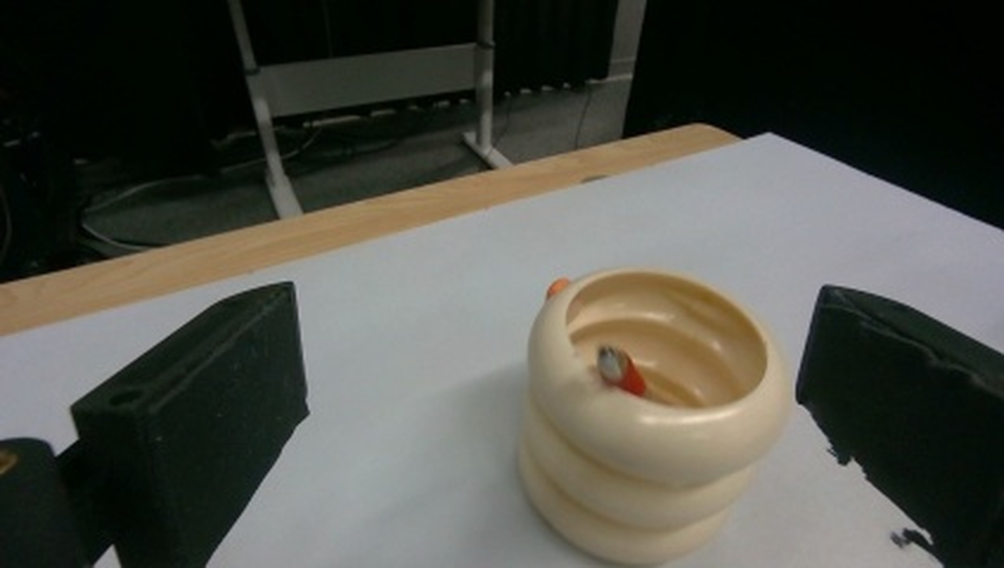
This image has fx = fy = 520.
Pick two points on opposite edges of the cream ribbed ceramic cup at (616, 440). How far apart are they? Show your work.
Actual size ≈ 12.5 cm
Edge pixels: (559, 531), (712, 289)
Size in pixels = √((712 - 559)² + (531 - 289)²) = 286 px
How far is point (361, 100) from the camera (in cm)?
162.1
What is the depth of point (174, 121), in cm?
141.5
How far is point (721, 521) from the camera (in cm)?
22.8
